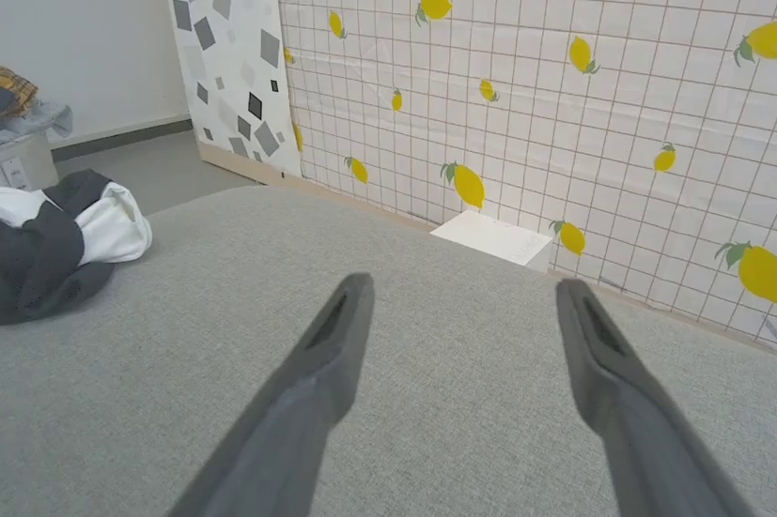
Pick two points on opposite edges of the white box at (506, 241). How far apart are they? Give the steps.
Physical size ~ 23.5 cm
Opposite edges: (448, 221), (547, 255)
Size in pixels = sqrt((547 - 448)**2 + (255 - 221)**2) = 105 px
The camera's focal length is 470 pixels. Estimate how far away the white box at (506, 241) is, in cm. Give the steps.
Depth = focal length * physical size / size in pixels = 470 * 23.5 / 105 = 105.2 cm
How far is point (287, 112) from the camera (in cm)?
132.2
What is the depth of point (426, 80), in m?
1.029
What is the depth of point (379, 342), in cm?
34.1
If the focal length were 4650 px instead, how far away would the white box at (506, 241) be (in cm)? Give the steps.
Depth = focal length * physical size / size in pixels = 4650 * 23.5 / 105 = 1040.7 cm
